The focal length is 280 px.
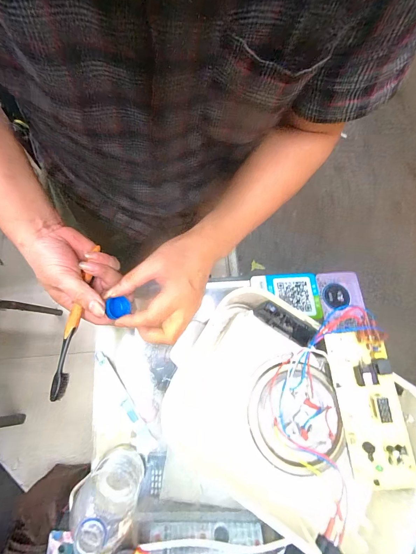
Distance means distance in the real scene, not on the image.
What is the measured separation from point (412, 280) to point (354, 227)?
1.457ft

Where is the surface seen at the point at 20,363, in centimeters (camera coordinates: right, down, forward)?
(-94.6, 43.0, 138.1)

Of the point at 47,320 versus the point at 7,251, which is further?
the point at 7,251

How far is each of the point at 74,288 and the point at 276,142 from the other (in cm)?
30.5

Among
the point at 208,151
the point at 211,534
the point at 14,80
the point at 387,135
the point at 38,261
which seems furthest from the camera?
the point at 387,135

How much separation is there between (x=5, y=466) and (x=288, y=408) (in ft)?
4.416

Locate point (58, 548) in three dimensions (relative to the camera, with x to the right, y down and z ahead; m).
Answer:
(-0.415, 0.745, 0.791)

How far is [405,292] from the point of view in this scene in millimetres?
1663

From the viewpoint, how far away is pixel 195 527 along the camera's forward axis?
0.563 metres

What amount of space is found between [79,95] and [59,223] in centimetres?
17.5

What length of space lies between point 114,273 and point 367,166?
2.109 meters

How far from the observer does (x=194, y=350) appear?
49.0 centimetres

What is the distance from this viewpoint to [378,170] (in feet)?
6.176

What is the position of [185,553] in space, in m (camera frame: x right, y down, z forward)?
(-0.044, 0.499, 0.534)

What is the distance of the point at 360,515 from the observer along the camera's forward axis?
1.283 ft

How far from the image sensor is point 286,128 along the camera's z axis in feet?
1.156

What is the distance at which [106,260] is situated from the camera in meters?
0.343

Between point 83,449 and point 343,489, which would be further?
point 83,449

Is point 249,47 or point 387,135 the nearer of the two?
point 249,47

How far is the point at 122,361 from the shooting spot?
47.3 cm

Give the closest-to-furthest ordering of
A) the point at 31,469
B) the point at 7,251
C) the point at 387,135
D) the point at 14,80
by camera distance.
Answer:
1. the point at 14,80
2. the point at 31,469
3. the point at 7,251
4. the point at 387,135

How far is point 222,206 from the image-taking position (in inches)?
14.36

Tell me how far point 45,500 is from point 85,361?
0.574 m
